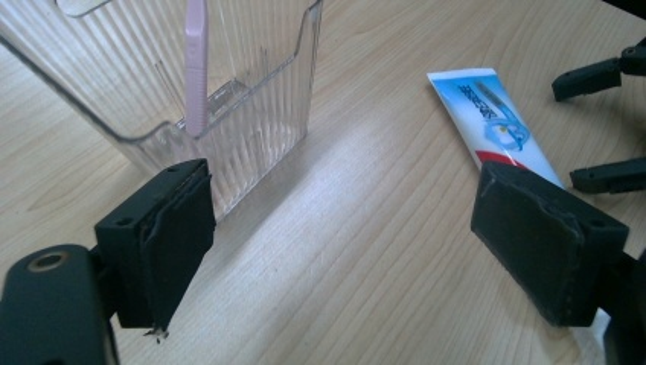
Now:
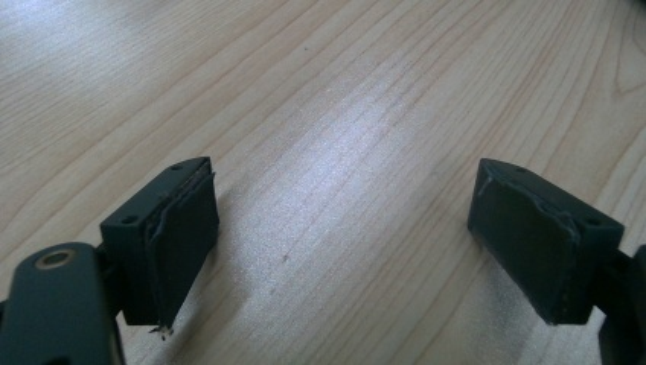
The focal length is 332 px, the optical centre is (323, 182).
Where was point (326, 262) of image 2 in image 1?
out of view
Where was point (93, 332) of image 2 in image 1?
on the gripper
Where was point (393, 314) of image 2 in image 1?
out of view
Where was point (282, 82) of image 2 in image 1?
out of view
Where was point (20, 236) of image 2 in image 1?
out of view
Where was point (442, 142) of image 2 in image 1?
out of view
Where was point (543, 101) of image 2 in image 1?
out of view
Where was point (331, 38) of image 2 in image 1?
[325, 329]
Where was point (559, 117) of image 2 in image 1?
out of view
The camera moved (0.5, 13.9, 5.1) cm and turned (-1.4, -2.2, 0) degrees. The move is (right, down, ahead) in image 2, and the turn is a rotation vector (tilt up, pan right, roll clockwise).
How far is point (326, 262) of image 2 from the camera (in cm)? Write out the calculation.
Match in image 1: out of view, so can't triangulate
Estimated depth: about 9.9 cm
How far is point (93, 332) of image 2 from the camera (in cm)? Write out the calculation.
Match in image 1: it moves with the camera, so can't triangulate
Estimated depth: about 4.7 cm
